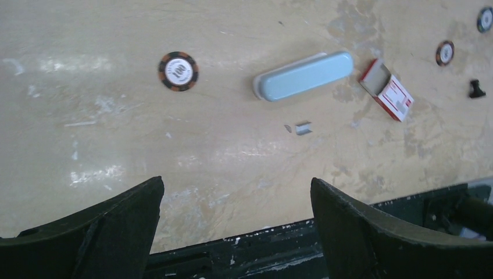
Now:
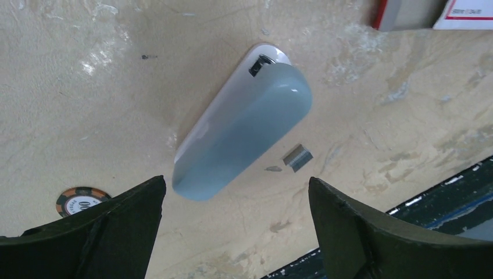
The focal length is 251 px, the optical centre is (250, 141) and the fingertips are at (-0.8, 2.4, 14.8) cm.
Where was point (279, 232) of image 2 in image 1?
[260, 189]
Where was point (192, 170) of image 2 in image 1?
[282, 75]
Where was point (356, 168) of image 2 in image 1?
[323, 161]
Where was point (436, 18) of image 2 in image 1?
[379, 92]
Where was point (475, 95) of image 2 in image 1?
[380, 150]
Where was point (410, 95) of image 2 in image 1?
[359, 129]
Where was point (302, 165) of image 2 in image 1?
[302, 136]
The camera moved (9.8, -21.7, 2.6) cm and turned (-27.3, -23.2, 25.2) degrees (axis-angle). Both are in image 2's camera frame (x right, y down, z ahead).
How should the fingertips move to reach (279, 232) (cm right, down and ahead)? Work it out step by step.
Same point in image 1: (260, 189)
Lens distortion: small
With the camera's turn undone = (260, 189) rotated by (27.3, 23.2, -25.2) degrees = (365, 32)
Disparity in y = 32 - 232 = -200 px
Pixels from centre = 32 - 141 = -109 px
Depth = (focal length * move down - pixels from centre * move ahead) / disparity = (251 * (-21.7) - (-109) * 2.6) / (-200) = (-5446.7 - (-283.4)) / (-200) = -5163.3 / (-200) = 25.8 cm
Right of the camera = (x - centre x) * depth / focal length = (279 - 250) * 25.8 / 251 = 3.0 cm
Down from the camera = (y - centre y) * depth / focal length = (232 - 141) * 25.8 / 251 = 9.4 cm
From the fingertips = (right, down, depth) - fingertips = (3.0, 9.4, 25.8) - (-0.8, 2.4, 14.8) = (3.8, 7.0, 11.0) cm
Is that point where the fingertips would close? no
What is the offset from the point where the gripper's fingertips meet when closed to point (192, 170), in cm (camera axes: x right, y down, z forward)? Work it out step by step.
Same point in image 1: (282, 75)
Lens distortion: small
With the camera's turn undone = (282, 75) rotated by (27.3, 23.2, -25.2) degrees = (342, -149)
Disparity in y = -149 - 170 = -319 px
Pixels from centre = -149 - 141 = -290 px
Depth = (focal length * move down - pixels from centre * move ahead) / disparity = (251 * (-21.7) - (-290) * 2.6) / (-319) = (-5446.7 - (-754)) / (-319) = -4692.7 / (-319) = 14.7 cm
Right of the camera = (x - centre x) * depth / focal length = (192 - 250) * 14.7 / 251 = -3.4 cm
Down from the camera = (y - centre y) * depth / focal length = (170 - 141) * 14.7 / 251 = 1.7 cm
From the fingertips = (right, down, depth) - fingertips = (-3.4, 1.7, 14.7) - (-0.8, 2.4, 14.8) = (-2.6, -0.7, -0.1) cm
Is that point where the fingertips would close? maybe
